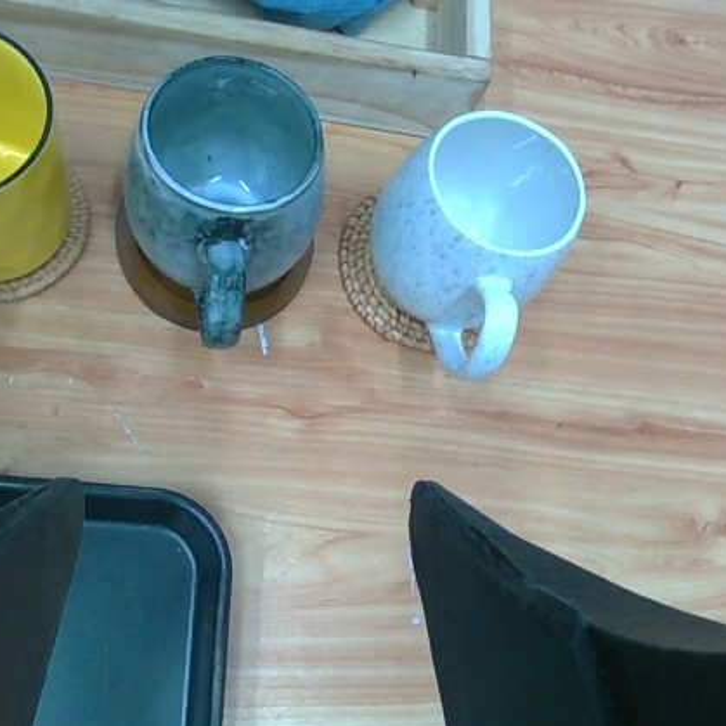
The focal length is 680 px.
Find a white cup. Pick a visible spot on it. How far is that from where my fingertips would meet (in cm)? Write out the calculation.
Where the fingertips would meet: pixel (242, 500), depth: about 14.9 cm
White cup: pixel (506, 224), depth: about 35.7 cm
Ahead = object depth - fingertip depth = 35.7 - 14.9 = 20.8 cm
Right of the fingertips: about 13.1 cm
Down from the fingertips: about -11.9 cm
Straight-line distance = sqrt(ahead^2 + right^2 + down^2) = sqrt(20.8^2 + 13.1^2 + (-11.9)^2) = 27.3 cm
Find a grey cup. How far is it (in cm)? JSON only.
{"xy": [226, 165], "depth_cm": 36.6}
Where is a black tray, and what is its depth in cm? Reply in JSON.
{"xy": [129, 723], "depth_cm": 30.7}
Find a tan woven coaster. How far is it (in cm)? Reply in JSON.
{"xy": [12, 290], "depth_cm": 34.8}
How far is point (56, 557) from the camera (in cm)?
13.3
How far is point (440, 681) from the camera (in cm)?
12.3
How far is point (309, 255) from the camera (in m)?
0.378
